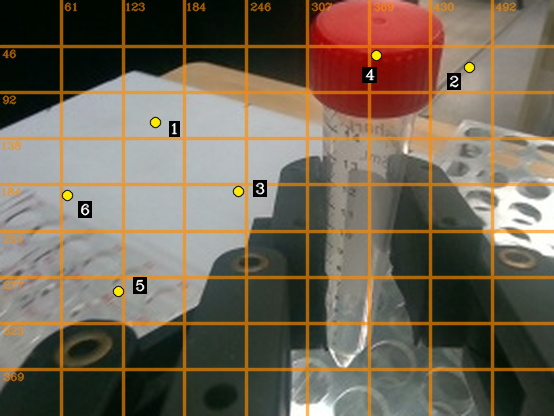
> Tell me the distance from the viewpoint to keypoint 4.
roughly 5.4 cm
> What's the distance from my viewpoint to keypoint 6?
roughly 40.5 cm
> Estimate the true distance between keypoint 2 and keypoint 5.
roughly 237.0 cm
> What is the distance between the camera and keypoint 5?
roughly 22.2 cm
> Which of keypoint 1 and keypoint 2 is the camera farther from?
keypoint 2
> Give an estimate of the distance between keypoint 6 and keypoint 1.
roughly 13.2 cm
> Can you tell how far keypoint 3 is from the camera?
roughly 38.8 cm
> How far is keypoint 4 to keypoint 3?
roughly 33.7 cm
